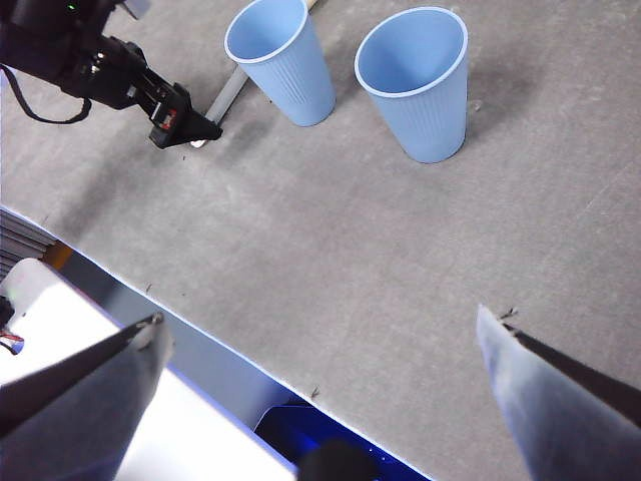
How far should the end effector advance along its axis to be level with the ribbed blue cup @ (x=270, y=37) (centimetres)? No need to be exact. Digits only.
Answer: 37
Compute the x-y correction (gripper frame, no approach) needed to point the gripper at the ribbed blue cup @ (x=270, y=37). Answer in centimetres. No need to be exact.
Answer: 6 left and 10 up
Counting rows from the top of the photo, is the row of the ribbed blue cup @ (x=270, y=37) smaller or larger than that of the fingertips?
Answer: smaller
